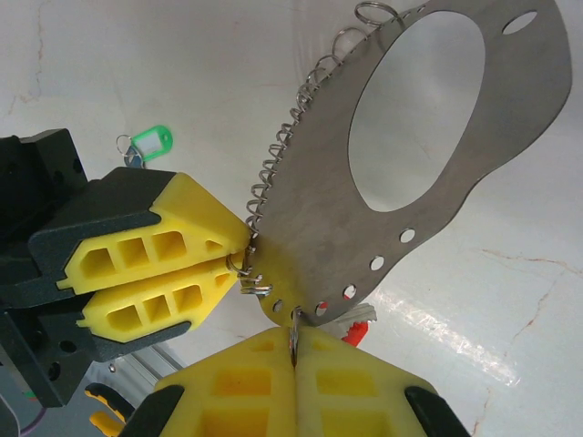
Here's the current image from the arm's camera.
[request] If I'm looking through this camera, how far away is the spot at [70, 307]? Reply in plain English.
[reply] From where the picture was taken, the spot at [70, 307] is about 12.7 centimetres away.
[request] In terms of depth, which comes first from the camera: the spot at [75, 136] or the spot at [21, 362]? Reply in plain English.
[reply] From the camera's viewpoint, the closer of the spot at [75, 136] and the spot at [21, 362] is the spot at [21, 362].
[request] Is it the case that the spot at [314, 51] is closer to the camera than the spot at [105, 86]?
[reply] Yes
[request] How far from the camera would you say the spot at [84, 361] is? Reply in plain English.
[reply] The spot at [84, 361] appears at a camera distance of 14.7 centimetres.
[request] How much distance separates the camera from the spot at [231, 275]? Reply in plain English.
[reply] From where the picture was taken, the spot at [231, 275] is about 14.2 centimetres away.
[request] Roughly how far is the spot at [75, 136] from the spot at [70, 307] in the actual scene? Reply in plain English.
[reply] A string stretched from the spot at [75, 136] to the spot at [70, 307] would measure 27.6 centimetres.
